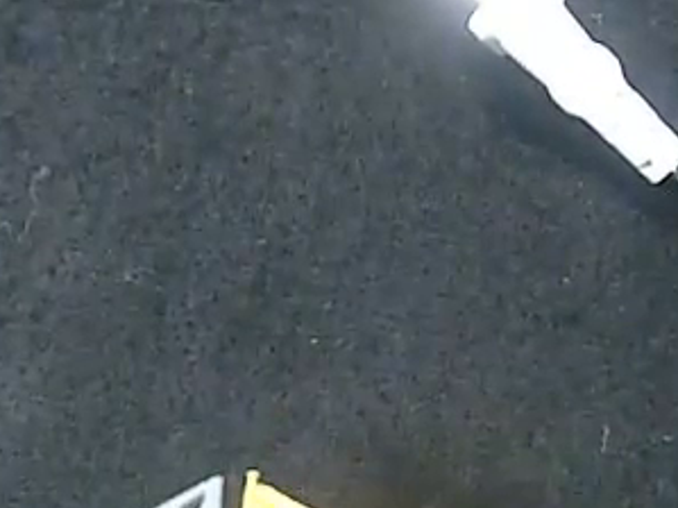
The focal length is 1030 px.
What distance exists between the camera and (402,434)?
155mm

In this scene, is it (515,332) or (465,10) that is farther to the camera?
(465,10)

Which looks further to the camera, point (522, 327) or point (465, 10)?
point (465, 10)

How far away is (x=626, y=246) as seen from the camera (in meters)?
0.17

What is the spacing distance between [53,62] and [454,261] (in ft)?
0.25

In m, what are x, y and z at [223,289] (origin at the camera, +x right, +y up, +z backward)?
(-0.018, -0.006, -0.164)

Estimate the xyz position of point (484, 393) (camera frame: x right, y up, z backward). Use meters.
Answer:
(0.022, -0.021, -0.158)

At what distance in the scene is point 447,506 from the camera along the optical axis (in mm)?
152

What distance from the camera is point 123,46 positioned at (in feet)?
0.59

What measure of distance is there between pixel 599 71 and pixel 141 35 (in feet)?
0.25

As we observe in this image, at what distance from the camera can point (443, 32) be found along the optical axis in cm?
18.1

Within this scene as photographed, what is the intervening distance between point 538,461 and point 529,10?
0.07 m

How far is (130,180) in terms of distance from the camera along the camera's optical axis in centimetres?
17.1

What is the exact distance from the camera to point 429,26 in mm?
182

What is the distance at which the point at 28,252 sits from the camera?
16.6cm

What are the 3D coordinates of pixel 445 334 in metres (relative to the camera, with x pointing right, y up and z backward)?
(0.017, -0.013, -0.161)

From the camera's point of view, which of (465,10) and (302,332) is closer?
(302,332)

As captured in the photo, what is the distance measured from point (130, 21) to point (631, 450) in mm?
110

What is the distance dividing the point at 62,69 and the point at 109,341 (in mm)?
50

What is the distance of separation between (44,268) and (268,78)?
50 mm

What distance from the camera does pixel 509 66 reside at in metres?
0.18
